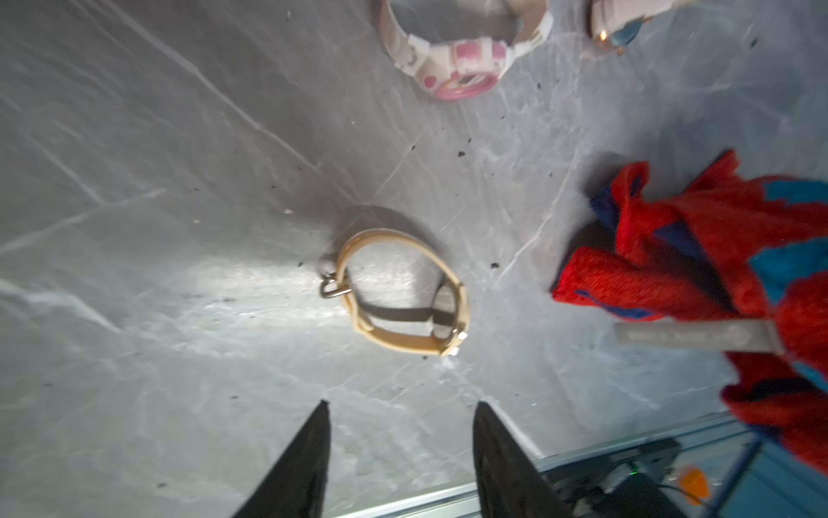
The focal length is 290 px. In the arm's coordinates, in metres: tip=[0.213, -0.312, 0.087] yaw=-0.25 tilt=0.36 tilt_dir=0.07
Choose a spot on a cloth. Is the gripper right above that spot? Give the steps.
Cloth: at (722, 251)
Going straight down, the gripper lands at: (362, 311)
Error right in the picture ≈ 0.143 m
Error up in the picture ≈ 0.038 m
Picture right, in the arm's axes = (cos(yaw), sin(yaw)) = (cos(-0.25), sin(-0.25)) = (0.969, -0.247)
Picture up, in the arm's axes = (-sin(yaw), cos(yaw)) = (0.247, 0.969)
Move = error right × picture right + error up × picture up = 0.143 × (0.969, -0.247) + 0.038 × (0.247, 0.969) = (0.148, 0.002) m
Goal = tip + move = (0.213, -0.312) + (0.148, 0.002) = (0.361, -0.310) m
Distance to move = √(0.148² + 0.002²) = 0.148 m
Lined up (within 0.02 m)? 0.148 ≥ 0.02, so no
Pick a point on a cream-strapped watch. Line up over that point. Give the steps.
Cream-strapped watch: at (438, 344)
Going straight down, the gripper lands at: (362, 311)
Error right in the picture ≈ 0.041 m
Error up in the picture ≈ -0.024 m
Picture right, in the arm's axes = (cos(yaw), sin(yaw)) = (cos(-0.25), sin(-0.25)) = (0.969, -0.247)
Picture up, in the arm's axes = (-sin(yaw), cos(yaw)) = (0.247, 0.969)
Move = error right × picture right + error up × picture up = 0.041 × (0.969, -0.247) + (-0.024) × (0.247, 0.969) = (0.034, -0.033) m
Goal = tip + move = (0.213, -0.312) + (0.034, -0.033) = (0.247, -0.345) m
Distance to move = √(0.034² + (-0.033)²) = 0.047 m
Lined up already (within 0.02 m)? 0.047 ≥ 0.02, so no
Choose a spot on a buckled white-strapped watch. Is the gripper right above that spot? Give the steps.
Buckled white-strapped watch: at (458, 69)
Going straight down, the gripper lands at: (362, 311)
Error right in the picture ≈ 0.035 m
Error up in the picture ≈ 0.102 m
Picture right, in the arm's axes = (cos(yaw), sin(yaw)) = (cos(-0.25), sin(-0.25)) = (0.969, -0.247)
Picture up, in the arm's axes = (-sin(yaw), cos(yaw)) = (0.247, 0.969)
Move = error right × picture right + error up × picture up = 0.035 × (0.969, -0.247) + 0.102 × (0.247, 0.969) = (0.059, 0.090) m
Goal = tip + move = (0.213, -0.312) + (0.059, 0.090) = (0.272, -0.222) m
Distance to move = √(0.059² + 0.090²) = 0.108 m
Lined up (within 0.02 m)? 0.108 ≥ 0.02, so no
